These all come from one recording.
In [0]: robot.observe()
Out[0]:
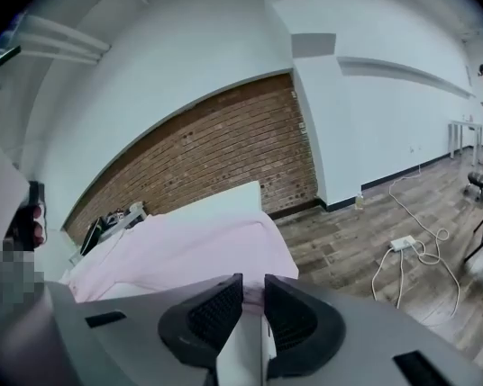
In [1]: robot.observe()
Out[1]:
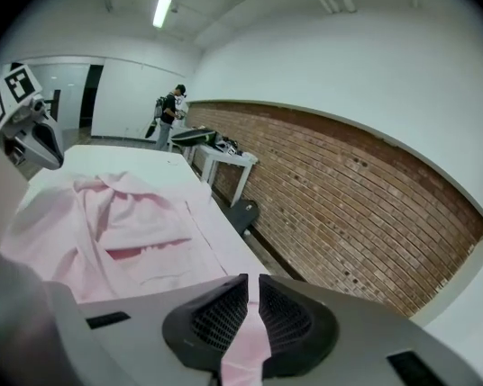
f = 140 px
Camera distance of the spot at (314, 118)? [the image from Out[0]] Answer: 0.99 m
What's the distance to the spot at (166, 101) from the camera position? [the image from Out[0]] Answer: 1.07 m
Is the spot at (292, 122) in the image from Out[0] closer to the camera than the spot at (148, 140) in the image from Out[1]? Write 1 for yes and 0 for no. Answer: 1
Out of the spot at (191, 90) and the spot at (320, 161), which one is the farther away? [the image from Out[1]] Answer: The spot at (191, 90)
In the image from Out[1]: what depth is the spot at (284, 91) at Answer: 1.15 m
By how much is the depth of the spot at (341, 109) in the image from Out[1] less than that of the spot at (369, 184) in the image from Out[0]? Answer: 0.50 m
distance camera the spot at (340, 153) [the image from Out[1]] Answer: 0.90 m
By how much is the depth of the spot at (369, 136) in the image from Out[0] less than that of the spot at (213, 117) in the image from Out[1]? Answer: 1.31 m
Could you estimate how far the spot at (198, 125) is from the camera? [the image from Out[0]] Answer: 1.25 m
